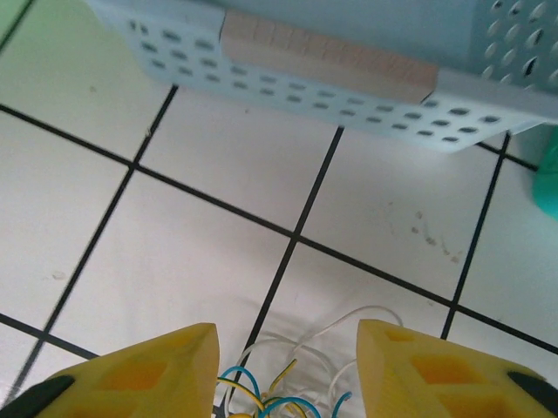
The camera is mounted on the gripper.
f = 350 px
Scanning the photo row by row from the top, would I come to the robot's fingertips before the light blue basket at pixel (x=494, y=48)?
no

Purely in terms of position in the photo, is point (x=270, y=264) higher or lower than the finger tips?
higher

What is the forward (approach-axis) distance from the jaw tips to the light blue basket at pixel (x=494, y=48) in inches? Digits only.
5.8

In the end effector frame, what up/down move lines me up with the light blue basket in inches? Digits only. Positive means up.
2.7

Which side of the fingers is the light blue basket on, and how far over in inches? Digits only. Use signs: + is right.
4.7

